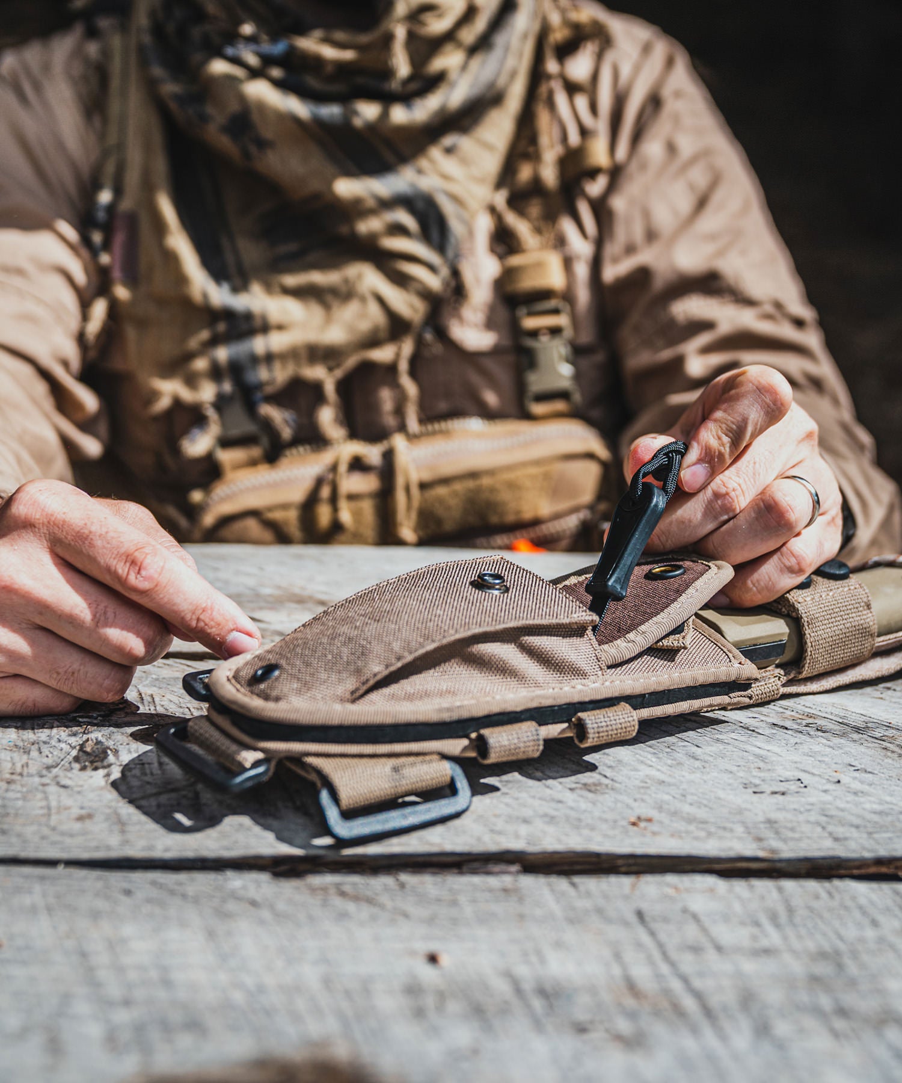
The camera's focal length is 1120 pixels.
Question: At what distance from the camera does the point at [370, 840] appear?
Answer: Approximately 361 mm

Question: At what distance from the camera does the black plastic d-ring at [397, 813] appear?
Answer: Approximately 361 mm

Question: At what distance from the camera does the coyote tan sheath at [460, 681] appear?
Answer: Approximately 391 mm

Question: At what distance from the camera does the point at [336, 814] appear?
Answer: Approximately 354 mm

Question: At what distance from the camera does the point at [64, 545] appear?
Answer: Approximately 428 mm

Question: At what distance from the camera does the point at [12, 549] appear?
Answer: Approximately 428 mm

